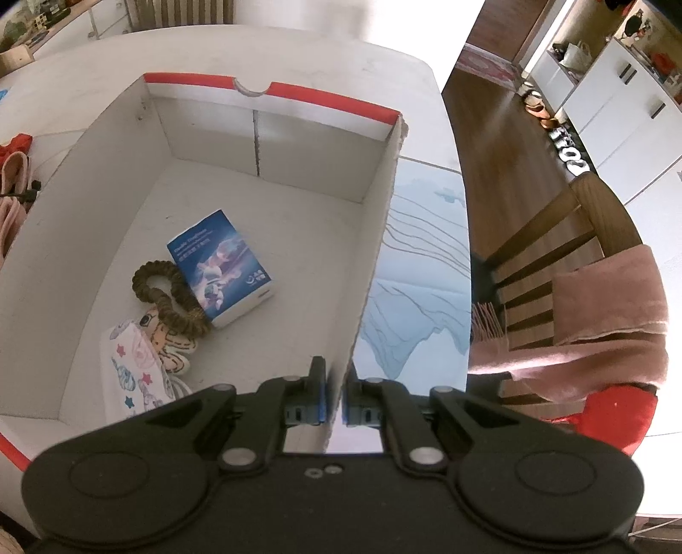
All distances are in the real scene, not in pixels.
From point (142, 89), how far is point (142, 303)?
0.526 ft

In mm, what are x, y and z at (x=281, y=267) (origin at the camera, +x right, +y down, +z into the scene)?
(-33, -24, 237)

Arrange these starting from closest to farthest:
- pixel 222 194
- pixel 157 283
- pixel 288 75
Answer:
pixel 157 283, pixel 222 194, pixel 288 75

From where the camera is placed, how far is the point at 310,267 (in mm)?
240

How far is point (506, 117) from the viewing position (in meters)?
1.618

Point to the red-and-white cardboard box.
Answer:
(375, 238)

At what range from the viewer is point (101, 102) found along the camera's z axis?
0.916 ft

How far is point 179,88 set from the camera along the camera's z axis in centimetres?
18.1

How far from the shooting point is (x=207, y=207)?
24.4 centimetres

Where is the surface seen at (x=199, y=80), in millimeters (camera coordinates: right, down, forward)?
(-88, -154, 175)

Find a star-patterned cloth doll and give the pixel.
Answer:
(136, 366)

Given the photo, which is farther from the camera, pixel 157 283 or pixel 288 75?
pixel 288 75

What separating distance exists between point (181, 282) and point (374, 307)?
0.143 meters

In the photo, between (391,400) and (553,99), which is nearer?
(391,400)

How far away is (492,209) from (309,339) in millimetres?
1368

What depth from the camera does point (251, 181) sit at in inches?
10.31

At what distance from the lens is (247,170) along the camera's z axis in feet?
0.855

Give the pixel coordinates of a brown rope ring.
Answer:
(170,298)

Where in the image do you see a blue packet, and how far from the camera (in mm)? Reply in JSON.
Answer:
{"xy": [221, 264], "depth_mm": 204}

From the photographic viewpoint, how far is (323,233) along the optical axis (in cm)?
25.2

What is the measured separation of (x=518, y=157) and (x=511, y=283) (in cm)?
124.7

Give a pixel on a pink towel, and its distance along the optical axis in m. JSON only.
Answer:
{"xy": [596, 298], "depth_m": 0.379}
